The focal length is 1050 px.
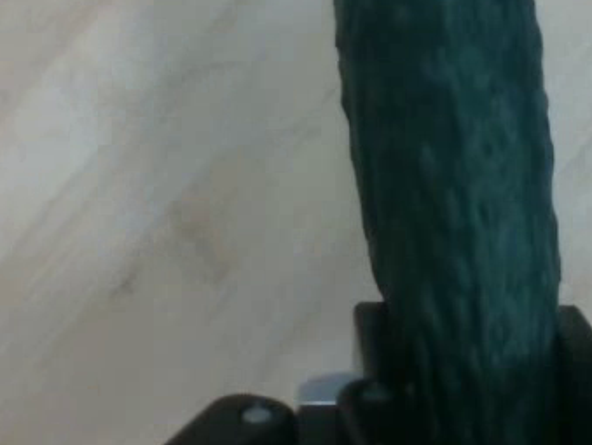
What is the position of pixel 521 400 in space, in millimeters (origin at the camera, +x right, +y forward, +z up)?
(32, 154, -26)

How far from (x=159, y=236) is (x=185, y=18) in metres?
0.06

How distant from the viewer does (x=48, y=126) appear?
27.6cm

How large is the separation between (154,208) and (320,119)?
0.05 metres

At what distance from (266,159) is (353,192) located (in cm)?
2.5

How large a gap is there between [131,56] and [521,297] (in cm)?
15.6

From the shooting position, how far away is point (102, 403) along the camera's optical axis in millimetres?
274

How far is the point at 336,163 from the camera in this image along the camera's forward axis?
280 mm

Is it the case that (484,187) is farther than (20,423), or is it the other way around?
(20,423)

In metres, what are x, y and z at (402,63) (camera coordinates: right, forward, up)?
(0.015, 0.151, 0.023)

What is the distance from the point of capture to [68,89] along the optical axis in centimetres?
27.7

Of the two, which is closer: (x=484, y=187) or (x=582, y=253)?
(x=484, y=187)

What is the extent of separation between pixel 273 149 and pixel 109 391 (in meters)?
0.08

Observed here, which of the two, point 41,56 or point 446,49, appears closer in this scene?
point 446,49

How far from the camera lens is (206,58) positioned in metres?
0.28

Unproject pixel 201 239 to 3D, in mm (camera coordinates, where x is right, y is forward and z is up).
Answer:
(-25, 277, -5)

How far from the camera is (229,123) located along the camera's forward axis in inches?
10.99

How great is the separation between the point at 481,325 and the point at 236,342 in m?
0.13

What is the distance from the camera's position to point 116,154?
277 millimetres

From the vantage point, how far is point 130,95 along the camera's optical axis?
0.28 m

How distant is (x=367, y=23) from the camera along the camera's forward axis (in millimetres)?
153
